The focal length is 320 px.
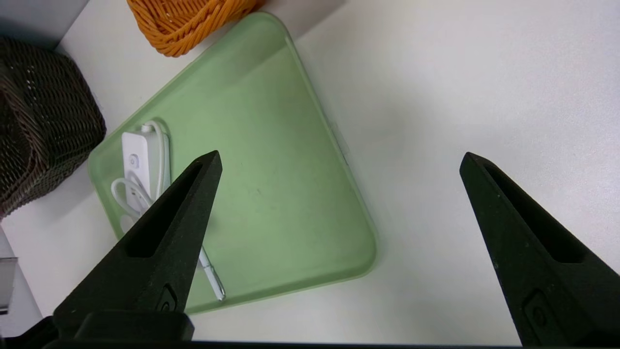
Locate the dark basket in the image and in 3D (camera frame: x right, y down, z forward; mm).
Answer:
(39, 117), at (-314, -68, 357)

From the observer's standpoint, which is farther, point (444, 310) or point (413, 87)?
point (444, 310)

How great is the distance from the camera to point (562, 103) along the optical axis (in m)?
0.21

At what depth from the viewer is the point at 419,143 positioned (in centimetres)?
26.0

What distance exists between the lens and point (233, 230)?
14.51 inches

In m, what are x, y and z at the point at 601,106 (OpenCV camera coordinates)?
(0.190, -0.046, 0.204)

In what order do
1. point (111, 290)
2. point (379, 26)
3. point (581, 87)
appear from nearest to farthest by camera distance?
point (111, 290) < point (581, 87) < point (379, 26)

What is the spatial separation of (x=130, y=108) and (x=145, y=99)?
0.113 ft

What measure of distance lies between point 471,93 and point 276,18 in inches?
7.26

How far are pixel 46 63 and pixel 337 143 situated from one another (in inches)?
15.91

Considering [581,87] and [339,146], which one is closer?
[581,87]

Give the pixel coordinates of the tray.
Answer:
(271, 170)

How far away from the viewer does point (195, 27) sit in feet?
0.75

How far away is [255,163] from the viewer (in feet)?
1.10

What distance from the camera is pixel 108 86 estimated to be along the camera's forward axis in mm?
425

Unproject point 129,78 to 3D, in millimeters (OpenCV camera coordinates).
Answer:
(-237, -127, 404)

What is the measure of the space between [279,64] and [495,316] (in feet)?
0.96

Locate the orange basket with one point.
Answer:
(189,20)

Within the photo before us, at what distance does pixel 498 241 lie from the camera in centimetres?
9.1

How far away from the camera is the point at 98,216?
0.50 metres
